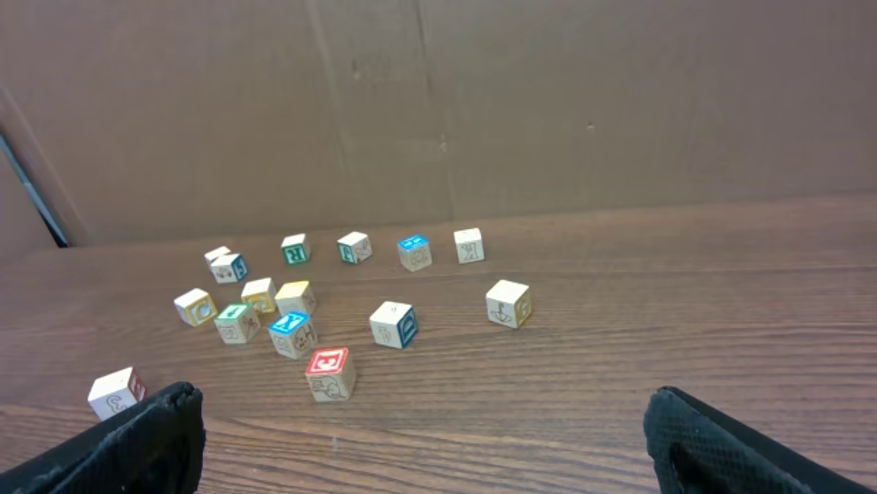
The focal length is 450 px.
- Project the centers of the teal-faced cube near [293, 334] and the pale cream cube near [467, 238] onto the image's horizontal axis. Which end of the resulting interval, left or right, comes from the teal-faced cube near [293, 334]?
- Left.
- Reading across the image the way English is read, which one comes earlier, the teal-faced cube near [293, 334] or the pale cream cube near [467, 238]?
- The teal-faced cube.
